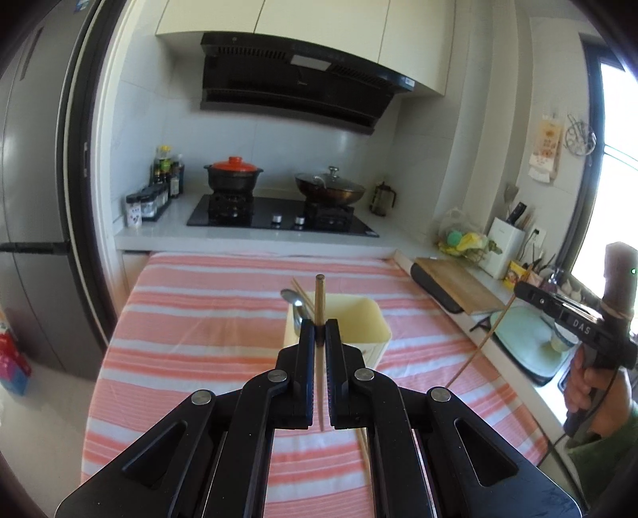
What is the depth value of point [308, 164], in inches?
About 48.8 inches

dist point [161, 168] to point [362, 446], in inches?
About 47.1 inches

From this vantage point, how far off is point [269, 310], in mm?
About 557 millimetres

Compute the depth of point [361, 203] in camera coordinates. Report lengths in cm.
About 142.9 centimetres

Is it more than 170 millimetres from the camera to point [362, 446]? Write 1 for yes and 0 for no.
1

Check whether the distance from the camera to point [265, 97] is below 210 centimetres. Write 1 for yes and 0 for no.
1

